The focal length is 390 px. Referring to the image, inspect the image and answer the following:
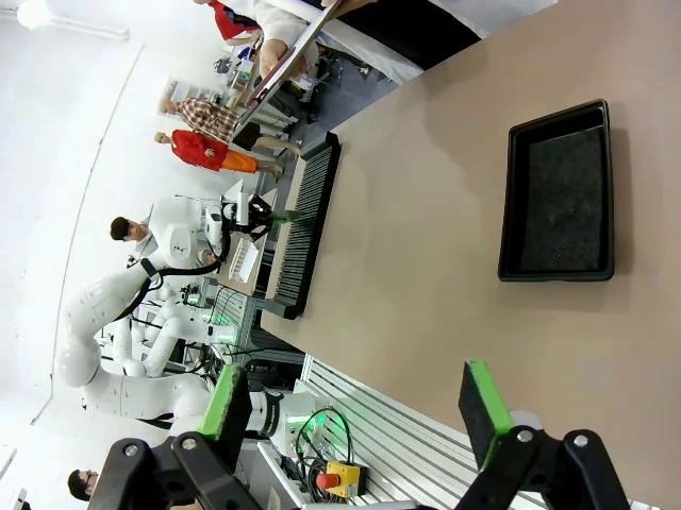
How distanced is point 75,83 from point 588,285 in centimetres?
567.7

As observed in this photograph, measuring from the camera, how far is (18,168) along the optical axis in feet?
11.45

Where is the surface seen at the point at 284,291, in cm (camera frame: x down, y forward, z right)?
(7.6, 99.3, -15.3)

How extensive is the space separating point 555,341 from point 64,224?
5247 mm

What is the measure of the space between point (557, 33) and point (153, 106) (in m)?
5.27

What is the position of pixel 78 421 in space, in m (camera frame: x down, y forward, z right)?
(1.904, 3.527, -3.176)

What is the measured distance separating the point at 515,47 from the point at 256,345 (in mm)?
1977

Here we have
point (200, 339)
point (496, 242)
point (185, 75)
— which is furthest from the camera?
point (185, 75)

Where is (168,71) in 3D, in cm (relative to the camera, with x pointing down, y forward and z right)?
(-267.0, 448.7, -242.9)

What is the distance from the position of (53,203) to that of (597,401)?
17.586 feet

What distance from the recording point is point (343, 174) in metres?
0.90

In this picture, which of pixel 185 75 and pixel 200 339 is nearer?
pixel 200 339

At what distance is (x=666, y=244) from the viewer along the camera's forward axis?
254 millimetres

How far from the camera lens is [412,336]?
0.55 m

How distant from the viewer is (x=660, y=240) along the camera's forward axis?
0.856 feet

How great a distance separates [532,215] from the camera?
0.39 m

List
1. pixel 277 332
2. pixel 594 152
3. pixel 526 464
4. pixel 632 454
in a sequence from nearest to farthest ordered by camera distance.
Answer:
pixel 526 464
pixel 632 454
pixel 594 152
pixel 277 332

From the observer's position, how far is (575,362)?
31.5 cm

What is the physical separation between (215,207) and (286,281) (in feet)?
0.87

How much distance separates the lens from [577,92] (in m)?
0.37

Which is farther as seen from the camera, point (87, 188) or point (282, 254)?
point (87, 188)

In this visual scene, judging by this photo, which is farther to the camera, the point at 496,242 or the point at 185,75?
the point at 185,75

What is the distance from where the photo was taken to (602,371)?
11.25 inches
